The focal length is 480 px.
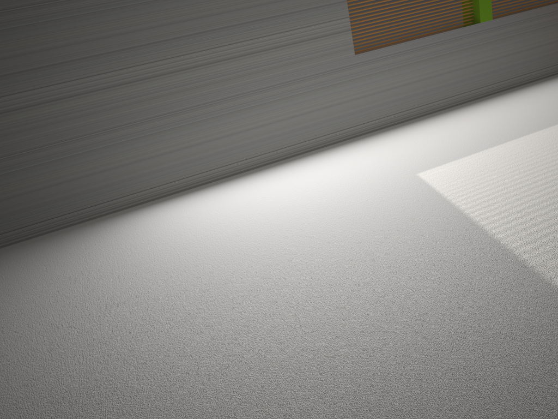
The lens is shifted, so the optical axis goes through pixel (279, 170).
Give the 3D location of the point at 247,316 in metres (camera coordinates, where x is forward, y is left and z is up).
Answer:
(1.95, 0.13, -0.59)

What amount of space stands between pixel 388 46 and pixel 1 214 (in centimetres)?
328

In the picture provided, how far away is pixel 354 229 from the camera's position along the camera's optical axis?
2477 millimetres

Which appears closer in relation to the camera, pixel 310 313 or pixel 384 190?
pixel 310 313

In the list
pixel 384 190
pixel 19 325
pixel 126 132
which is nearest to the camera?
pixel 19 325

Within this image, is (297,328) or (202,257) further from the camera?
(202,257)

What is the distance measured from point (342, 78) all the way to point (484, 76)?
1448 mm

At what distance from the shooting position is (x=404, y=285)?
1931 mm

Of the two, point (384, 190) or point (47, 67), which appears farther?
point (47, 67)

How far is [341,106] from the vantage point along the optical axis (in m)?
3.94

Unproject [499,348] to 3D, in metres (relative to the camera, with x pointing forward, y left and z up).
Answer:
(1.51, -0.69, -0.56)

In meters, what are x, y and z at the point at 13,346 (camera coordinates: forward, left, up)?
(2.09, 1.15, -0.76)

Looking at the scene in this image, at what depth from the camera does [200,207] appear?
3.23 meters

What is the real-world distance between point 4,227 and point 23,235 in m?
0.12

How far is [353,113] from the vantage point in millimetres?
3987

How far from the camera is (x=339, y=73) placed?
152 inches

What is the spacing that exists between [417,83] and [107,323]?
3.15 meters

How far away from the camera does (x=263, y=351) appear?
173 centimetres

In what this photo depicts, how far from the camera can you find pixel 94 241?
3041mm

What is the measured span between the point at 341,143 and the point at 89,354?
8.48 ft

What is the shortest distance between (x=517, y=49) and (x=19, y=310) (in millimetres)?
4439

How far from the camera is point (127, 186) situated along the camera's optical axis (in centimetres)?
347

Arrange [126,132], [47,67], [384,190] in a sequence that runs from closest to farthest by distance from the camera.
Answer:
[384,190]
[47,67]
[126,132]
